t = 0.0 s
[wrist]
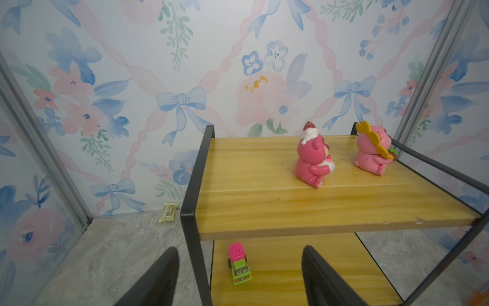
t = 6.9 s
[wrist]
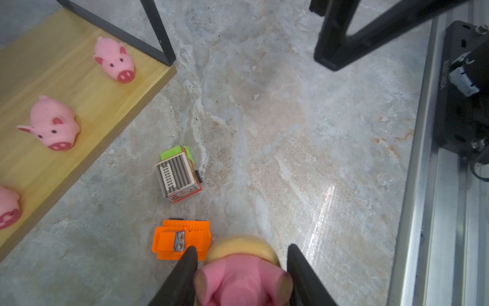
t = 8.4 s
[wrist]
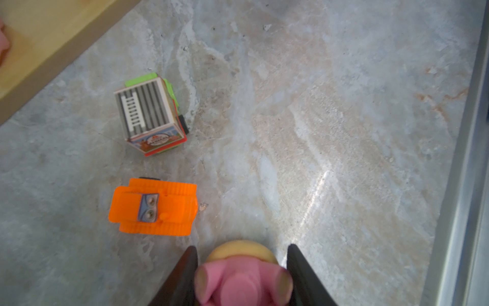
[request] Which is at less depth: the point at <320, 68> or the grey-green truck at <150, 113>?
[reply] the grey-green truck at <150, 113>
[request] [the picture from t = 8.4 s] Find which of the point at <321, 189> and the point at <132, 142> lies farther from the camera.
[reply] the point at <321, 189>
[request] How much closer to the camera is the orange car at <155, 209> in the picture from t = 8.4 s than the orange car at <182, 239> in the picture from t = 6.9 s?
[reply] 4.4 cm
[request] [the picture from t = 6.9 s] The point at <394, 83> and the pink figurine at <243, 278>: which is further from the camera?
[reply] the point at <394, 83>
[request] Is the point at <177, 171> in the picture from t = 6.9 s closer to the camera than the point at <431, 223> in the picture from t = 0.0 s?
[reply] yes
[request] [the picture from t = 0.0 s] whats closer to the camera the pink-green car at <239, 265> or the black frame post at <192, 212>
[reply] the black frame post
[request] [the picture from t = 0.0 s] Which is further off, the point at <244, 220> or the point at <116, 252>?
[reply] the point at <116, 252>
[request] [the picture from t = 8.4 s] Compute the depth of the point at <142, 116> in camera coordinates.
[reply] 9.0 cm
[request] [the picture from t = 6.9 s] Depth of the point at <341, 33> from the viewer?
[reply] 7.5 cm
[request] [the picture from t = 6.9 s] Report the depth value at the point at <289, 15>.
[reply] 25.8 cm
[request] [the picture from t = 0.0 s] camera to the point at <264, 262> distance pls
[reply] 30.4 cm
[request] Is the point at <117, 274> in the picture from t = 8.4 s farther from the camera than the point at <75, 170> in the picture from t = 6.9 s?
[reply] no
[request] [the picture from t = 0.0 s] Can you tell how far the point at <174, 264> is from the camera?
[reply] 8.7 cm
